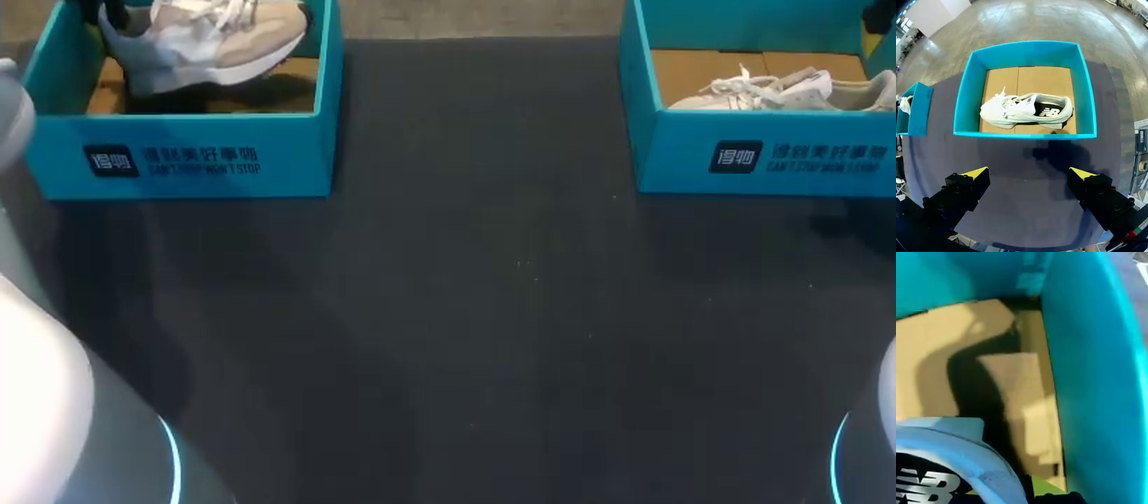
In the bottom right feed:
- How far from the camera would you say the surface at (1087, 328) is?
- Around 4.8 in.
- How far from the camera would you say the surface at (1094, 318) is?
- Around 4.3 in.
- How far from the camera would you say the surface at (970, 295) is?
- Around 8.1 in.
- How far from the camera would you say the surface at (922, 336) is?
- Around 8.1 in.
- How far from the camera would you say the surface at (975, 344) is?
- Around 8.2 in.
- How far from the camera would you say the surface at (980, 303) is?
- Around 8.7 in.
